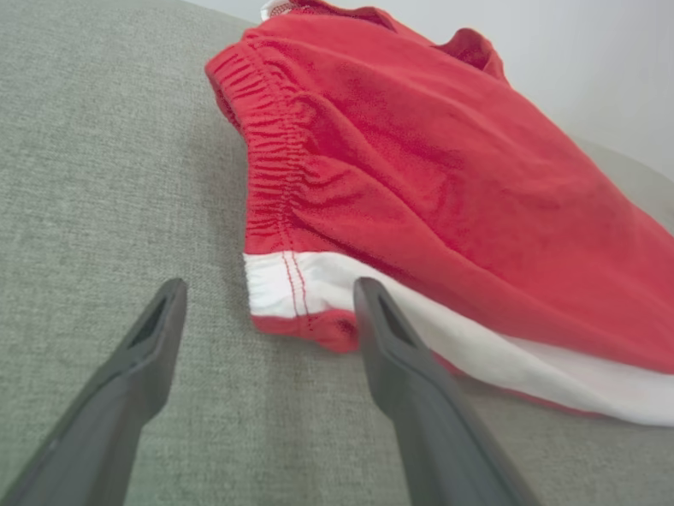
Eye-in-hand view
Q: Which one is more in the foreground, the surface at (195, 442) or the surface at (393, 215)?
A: It looks like the surface at (195, 442) is nearer.
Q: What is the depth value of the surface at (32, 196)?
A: About 12.1 cm.
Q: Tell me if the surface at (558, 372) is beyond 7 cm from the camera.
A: Yes
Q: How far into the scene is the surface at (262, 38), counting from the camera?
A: It's 14.3 cm away.
